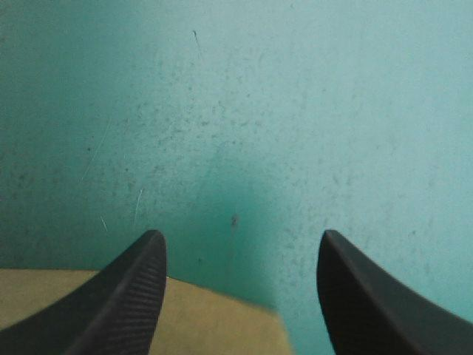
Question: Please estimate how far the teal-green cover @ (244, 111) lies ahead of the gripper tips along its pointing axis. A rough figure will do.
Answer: About 0.17 m

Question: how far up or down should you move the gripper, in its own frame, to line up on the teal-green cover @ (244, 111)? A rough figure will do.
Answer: 0.01 m up

